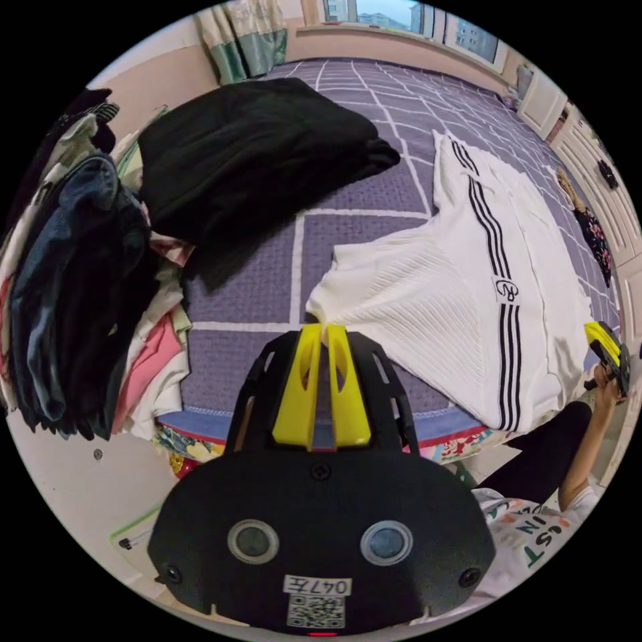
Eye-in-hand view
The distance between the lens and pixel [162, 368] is 17.4 centimeters.
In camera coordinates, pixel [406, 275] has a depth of 18.8 centimeters.
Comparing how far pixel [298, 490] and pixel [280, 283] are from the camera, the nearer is pixel [298, 490].
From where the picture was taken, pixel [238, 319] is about 20.3 centimeters away.
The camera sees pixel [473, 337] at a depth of 18.5 centimeters.
